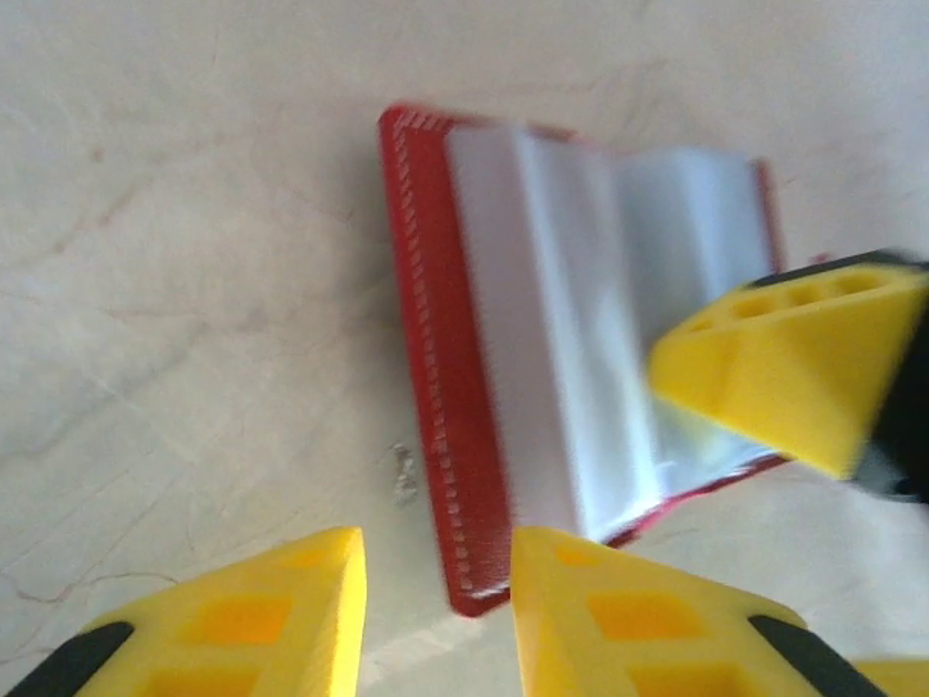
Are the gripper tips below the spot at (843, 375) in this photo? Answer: Yes.
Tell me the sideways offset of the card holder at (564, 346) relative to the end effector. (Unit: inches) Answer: About 1.1 inches right.
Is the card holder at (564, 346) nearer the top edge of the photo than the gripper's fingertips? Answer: Yes.
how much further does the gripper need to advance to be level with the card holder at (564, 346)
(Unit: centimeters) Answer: It's 4.8 centimeters.
